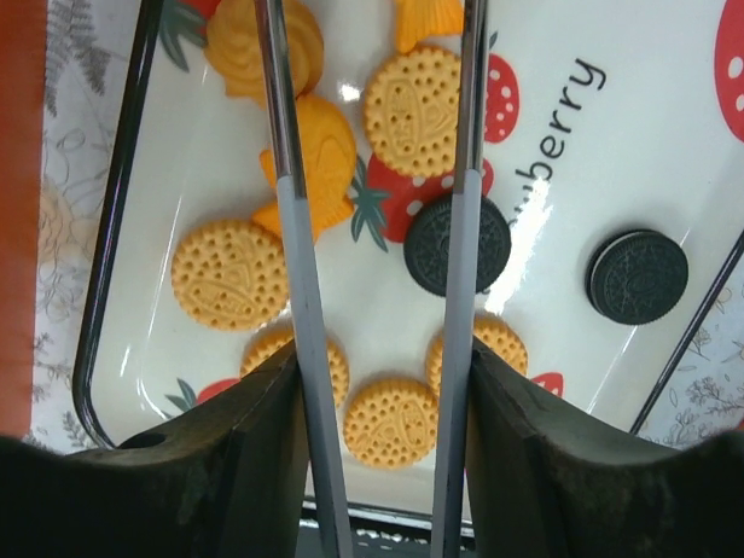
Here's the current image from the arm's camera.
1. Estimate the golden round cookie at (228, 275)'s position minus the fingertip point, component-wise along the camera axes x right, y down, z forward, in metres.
(-0.064, -0.020, 0.062)
